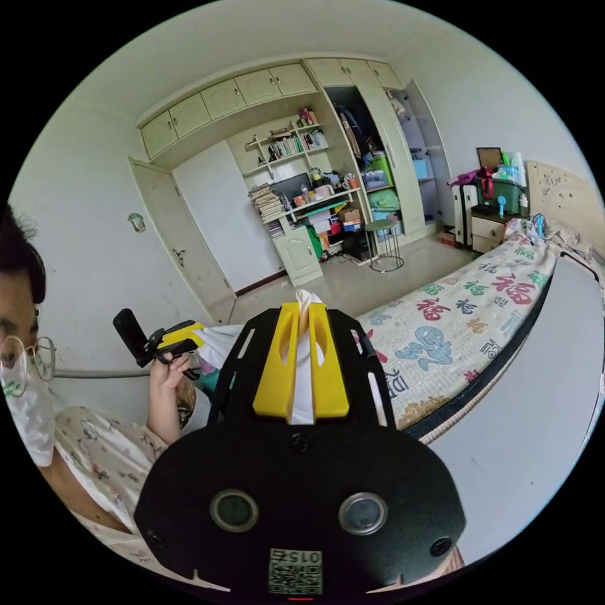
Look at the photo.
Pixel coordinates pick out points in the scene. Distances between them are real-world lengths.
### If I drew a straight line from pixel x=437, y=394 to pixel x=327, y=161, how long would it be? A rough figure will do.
Roughly 429 cm.

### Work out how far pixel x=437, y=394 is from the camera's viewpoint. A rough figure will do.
Roughly 39 cm.

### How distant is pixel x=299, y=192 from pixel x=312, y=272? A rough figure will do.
That's roughly 163 cm.

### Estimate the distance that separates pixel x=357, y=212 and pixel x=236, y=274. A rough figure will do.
Close to 292 cm.

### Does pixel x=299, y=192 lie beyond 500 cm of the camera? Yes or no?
No.

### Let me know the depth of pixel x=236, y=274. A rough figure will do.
It's roughly 396 cm from the lens.

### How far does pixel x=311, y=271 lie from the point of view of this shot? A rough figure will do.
337 cm.

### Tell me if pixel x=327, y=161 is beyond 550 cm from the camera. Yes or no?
No.

